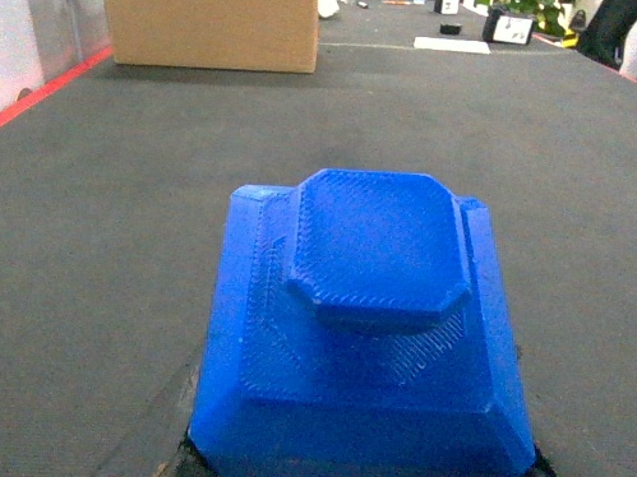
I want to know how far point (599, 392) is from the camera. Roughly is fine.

39 centimetres

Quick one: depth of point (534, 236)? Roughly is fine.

58 centimetres

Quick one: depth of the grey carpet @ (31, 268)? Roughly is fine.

48 centimetres

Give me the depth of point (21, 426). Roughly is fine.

33 centimetres

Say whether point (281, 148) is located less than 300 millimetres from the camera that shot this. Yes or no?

No

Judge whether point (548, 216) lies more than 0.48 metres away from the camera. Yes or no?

Yes

